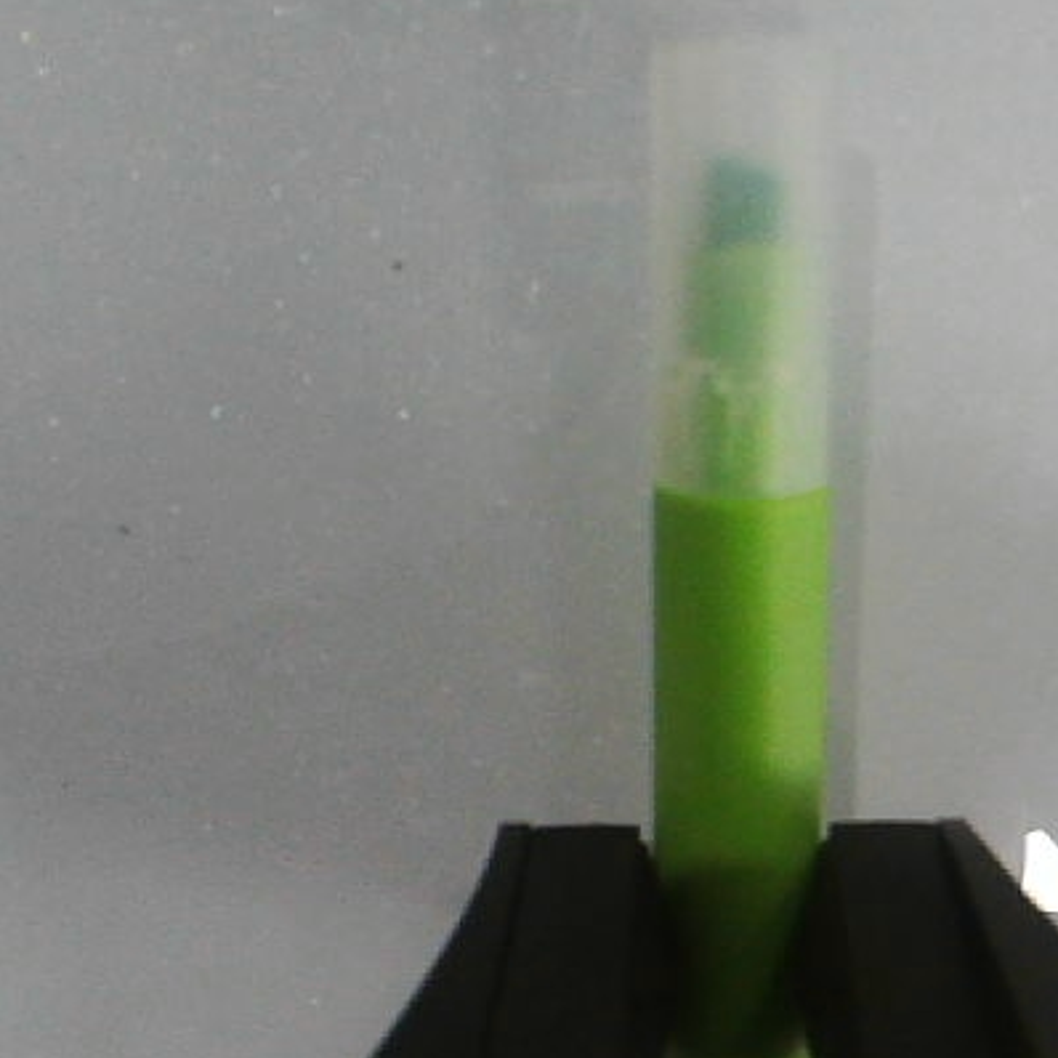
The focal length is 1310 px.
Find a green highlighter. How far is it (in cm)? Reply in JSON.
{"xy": [740, 485], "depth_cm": 10.6}
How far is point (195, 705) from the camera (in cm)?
12.4
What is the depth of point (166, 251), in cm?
11.5
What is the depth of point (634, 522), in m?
0.123
